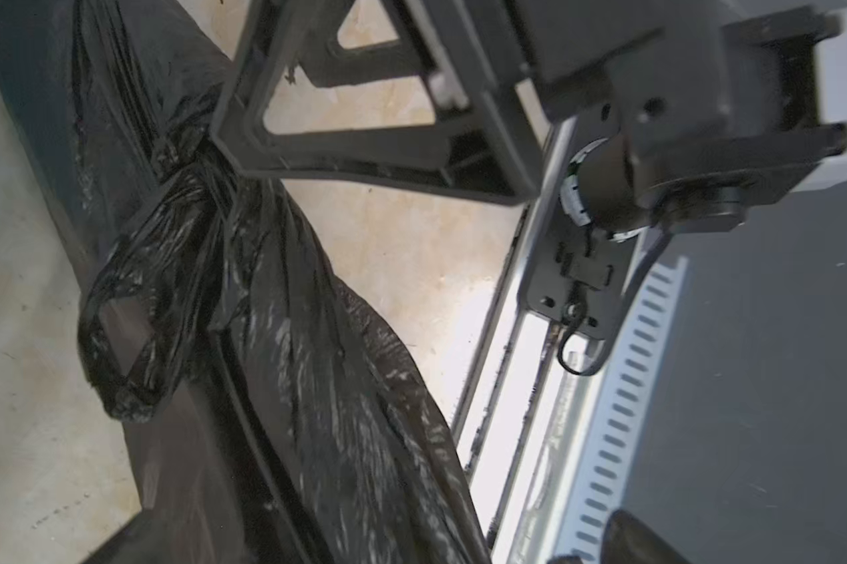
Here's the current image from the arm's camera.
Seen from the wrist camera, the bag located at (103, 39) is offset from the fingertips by 12cm to the left.
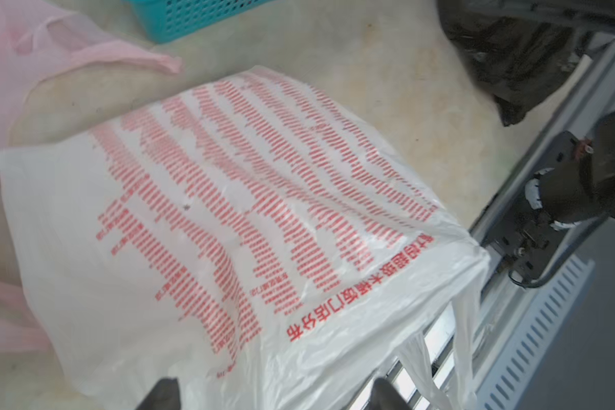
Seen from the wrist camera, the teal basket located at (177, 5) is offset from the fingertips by 8cm to the left.
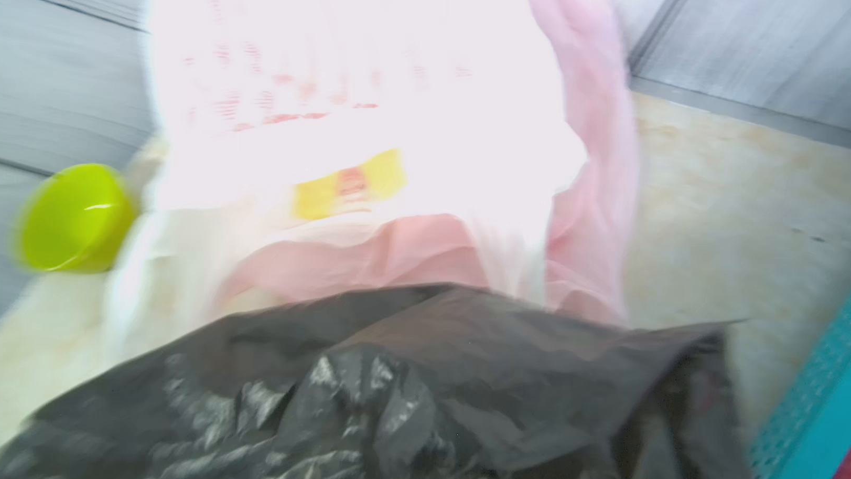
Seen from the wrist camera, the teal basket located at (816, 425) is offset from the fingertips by 23cm to the right.
